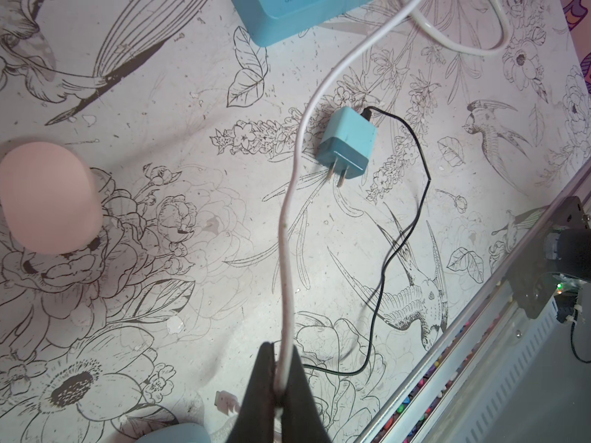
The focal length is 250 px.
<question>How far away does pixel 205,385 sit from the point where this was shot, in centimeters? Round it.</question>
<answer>18 centimeters</answer>
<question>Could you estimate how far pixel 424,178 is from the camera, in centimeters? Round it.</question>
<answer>29 centimeters</answer>
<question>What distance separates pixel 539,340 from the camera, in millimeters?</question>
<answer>362 millimeters</answer>
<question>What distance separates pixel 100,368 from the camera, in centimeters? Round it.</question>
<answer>16 centimeters</answer>
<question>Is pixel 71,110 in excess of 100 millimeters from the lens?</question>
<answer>Yes</answer>
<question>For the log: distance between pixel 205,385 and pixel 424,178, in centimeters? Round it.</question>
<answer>28 centimeters</answer>
